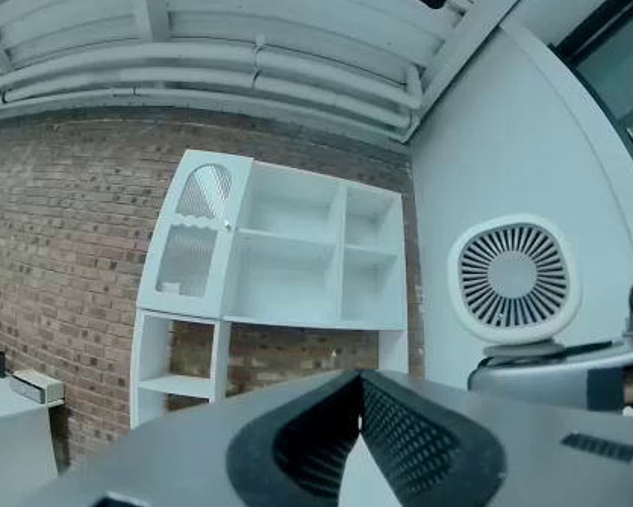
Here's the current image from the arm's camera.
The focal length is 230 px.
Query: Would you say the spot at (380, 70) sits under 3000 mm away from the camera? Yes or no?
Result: yes
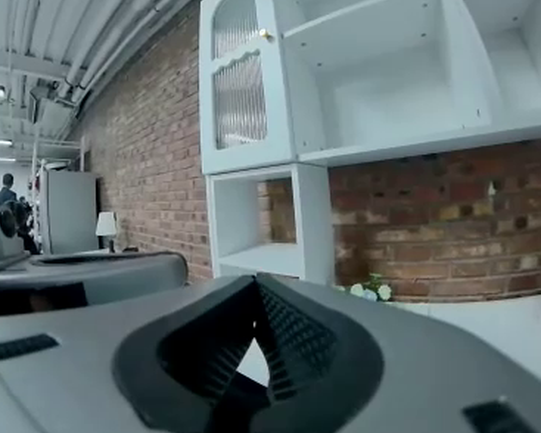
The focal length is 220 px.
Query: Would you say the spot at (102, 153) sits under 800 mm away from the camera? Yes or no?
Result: no
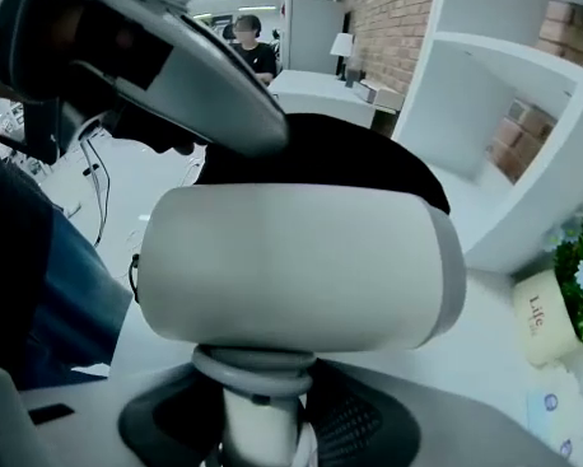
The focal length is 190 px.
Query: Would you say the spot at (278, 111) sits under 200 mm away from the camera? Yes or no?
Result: yes
